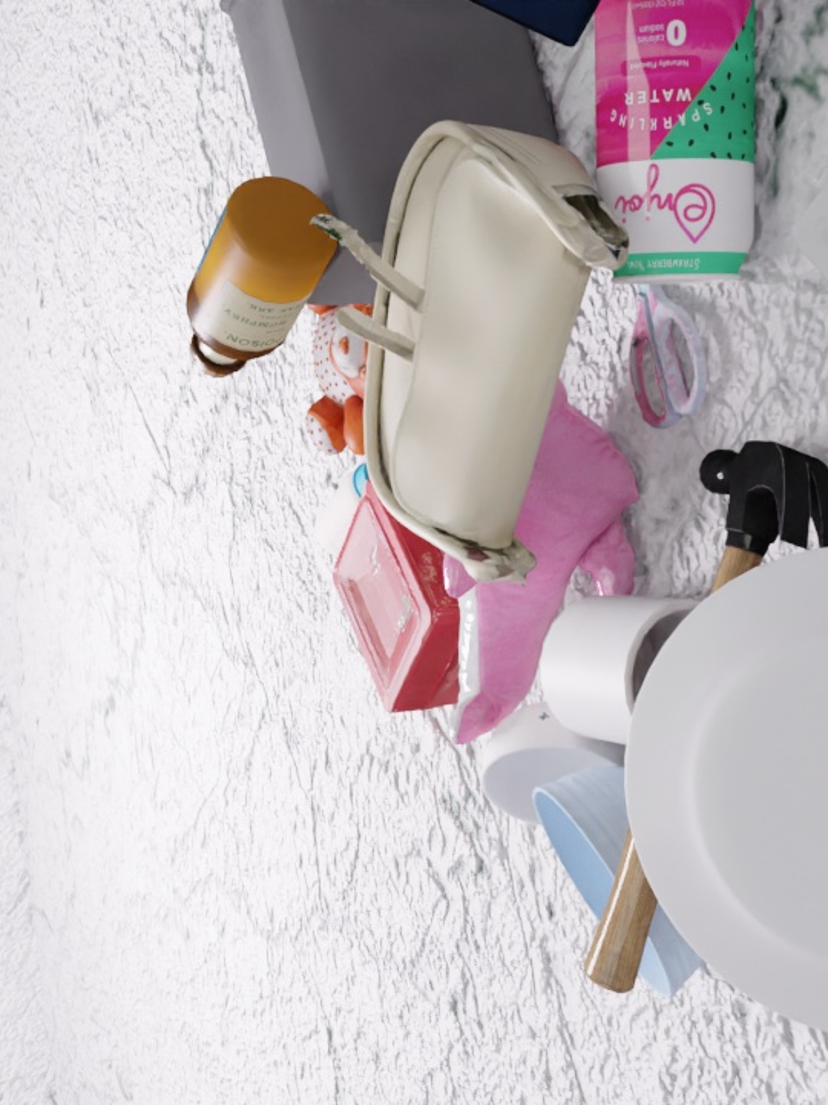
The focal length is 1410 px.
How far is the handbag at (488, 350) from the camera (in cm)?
78.3
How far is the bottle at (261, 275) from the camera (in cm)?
87.7
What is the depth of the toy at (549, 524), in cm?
94.3
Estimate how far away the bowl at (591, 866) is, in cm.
87.3
